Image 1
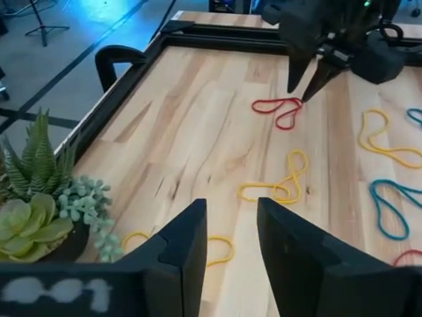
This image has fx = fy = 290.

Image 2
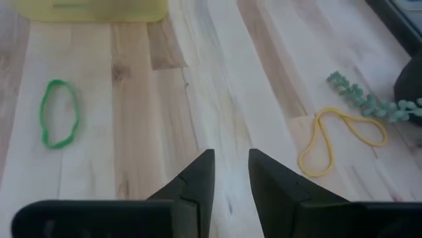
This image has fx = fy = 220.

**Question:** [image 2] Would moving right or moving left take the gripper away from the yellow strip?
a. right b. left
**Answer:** b.

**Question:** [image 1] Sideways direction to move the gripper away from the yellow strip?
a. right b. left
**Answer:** b.

